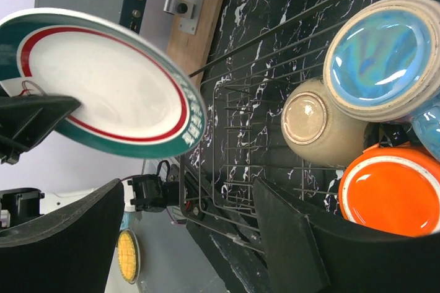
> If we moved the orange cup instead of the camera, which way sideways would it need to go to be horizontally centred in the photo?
Left
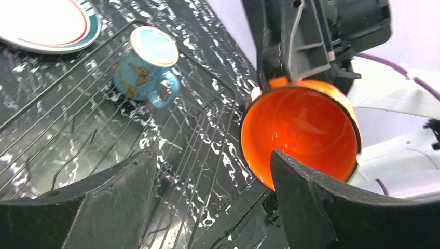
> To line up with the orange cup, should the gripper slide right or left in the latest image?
Right
